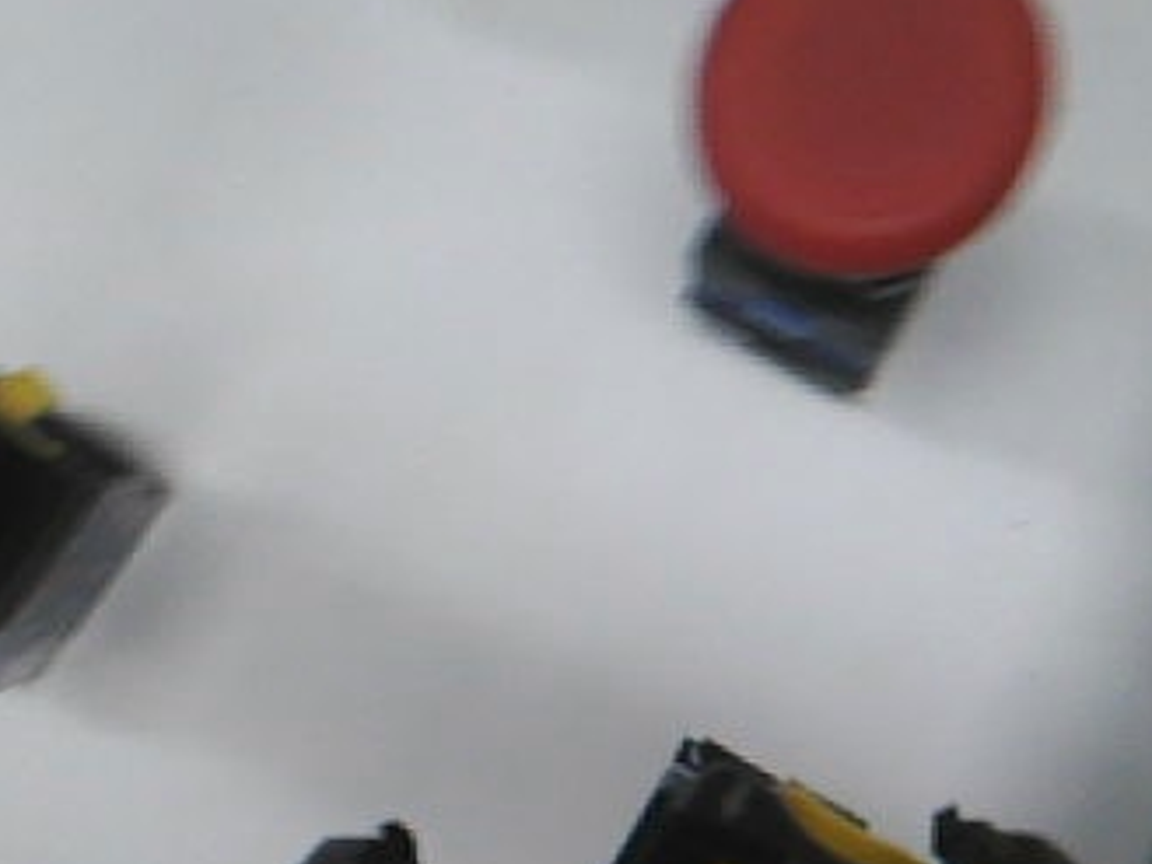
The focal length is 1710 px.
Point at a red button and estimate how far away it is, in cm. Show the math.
Pixel: (870, 85)
Edges: (702, 92), (1045, 92)
Size in the image = 1045 - 702 = 343 px
True size ≈ 3.6 cm
Distance from the camera = focal length * true size / size in the image = 1710 * 3.6 / 343 = 17.9 cm
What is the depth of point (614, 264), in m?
0.26
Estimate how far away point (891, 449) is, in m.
0.25
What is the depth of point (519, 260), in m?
0.26
